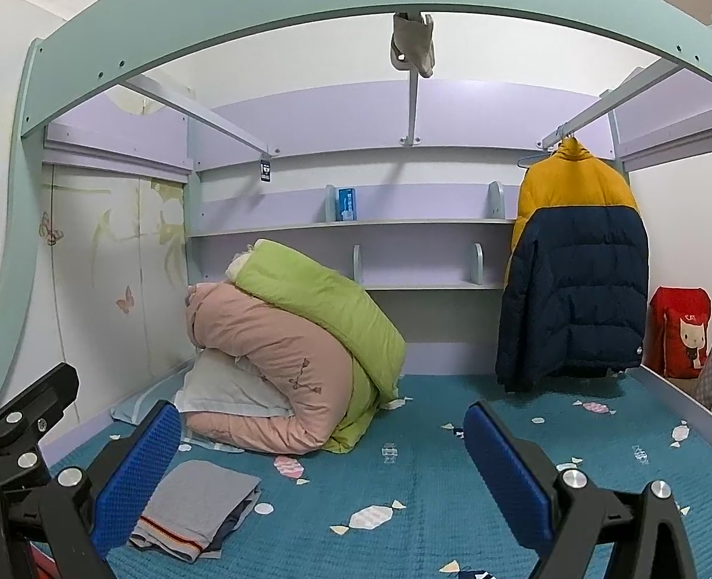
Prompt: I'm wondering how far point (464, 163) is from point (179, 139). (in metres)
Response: 1.22 m.

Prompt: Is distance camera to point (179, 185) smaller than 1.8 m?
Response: Yes.

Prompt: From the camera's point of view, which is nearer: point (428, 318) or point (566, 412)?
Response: Point (566, 412).

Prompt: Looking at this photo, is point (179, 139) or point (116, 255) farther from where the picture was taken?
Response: Point (179, 139).

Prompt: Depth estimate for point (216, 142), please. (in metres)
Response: 1.43 m.

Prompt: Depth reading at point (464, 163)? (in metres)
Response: 1.34 m.

